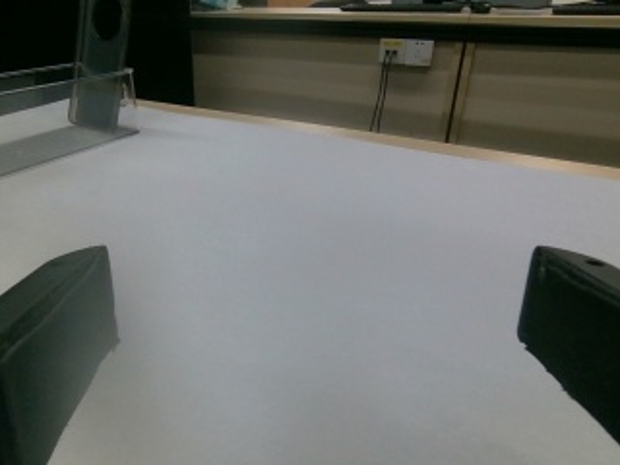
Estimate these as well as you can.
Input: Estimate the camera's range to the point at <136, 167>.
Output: It's about 15.6 inches away.
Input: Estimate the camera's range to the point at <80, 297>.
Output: It's about 2.8 inches away.
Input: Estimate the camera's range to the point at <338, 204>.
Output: It's about 13.2 inches away.
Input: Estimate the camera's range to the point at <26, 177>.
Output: It's about 14.6 inches away.
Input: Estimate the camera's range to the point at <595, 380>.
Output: It's about 3.1 inches away.
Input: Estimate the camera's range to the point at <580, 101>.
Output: It's about 54.7 inches away.
